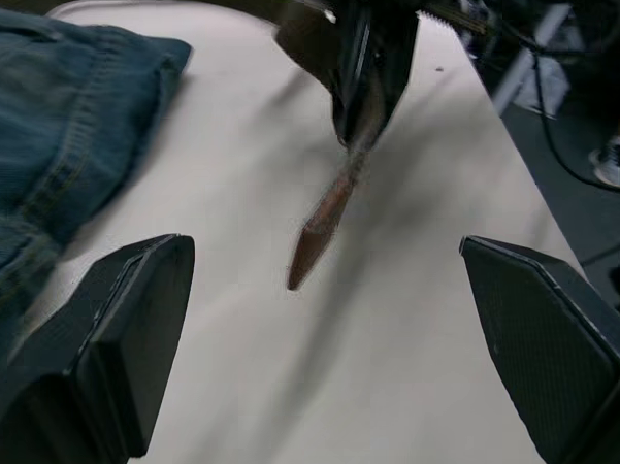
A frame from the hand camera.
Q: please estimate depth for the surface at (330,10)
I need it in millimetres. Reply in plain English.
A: I'd estimate 193 millimeters.
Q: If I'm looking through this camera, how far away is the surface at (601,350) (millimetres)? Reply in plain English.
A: 59 millimeters.
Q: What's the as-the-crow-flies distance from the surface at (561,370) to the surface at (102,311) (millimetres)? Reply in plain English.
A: Estimated: 75 millimeters.
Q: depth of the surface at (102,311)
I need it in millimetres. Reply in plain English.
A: It's 61 millimeters away.
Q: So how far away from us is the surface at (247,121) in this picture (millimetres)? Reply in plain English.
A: Looks like 289 millimeters.
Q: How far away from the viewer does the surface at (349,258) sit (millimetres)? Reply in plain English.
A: Around 216 millimeters.
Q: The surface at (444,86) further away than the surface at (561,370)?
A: Yes.
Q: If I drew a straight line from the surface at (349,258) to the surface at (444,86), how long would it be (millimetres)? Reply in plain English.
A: Straight line: 252 millimeters.
